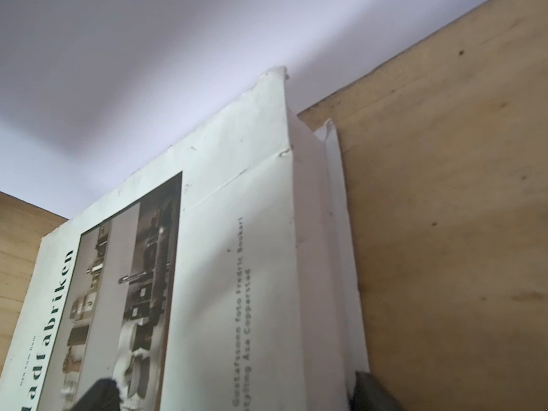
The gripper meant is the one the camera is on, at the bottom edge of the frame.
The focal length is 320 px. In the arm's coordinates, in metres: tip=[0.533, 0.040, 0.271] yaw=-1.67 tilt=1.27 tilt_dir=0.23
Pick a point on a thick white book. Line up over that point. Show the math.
Thick white book: pixel (224, 302)
Where the gripper would land: (226, 392)
Gap right in the picture ≈ 0.003 m
Gap up in the picture ≈ 0.024 m
Picture right, in the arm's axes = (cos(yaw), sin(yaw)) = (cos(-1.67), sin(-1.67)) = (-0.099, -0.995)
Picture up, in the arm's axes = (-sin(yaw), cos(yaw)) = (0.995, -0.099)
Move = gap right · picture right + gap up · picture up = 0.003 · (-0.099, -0.995) + 0.024 · (0.995, -0.099) = (0.024, -0.005) m
Target = tip + move = (0.533, 0.040) + (0.024, -0.005) = (0.557, 0.035) m
Distance to move = √(0.024² + (-0.005)²) = 0.025 m
Already lined up (within 0.02 m)? 0.025 ≥ 0.02, so no
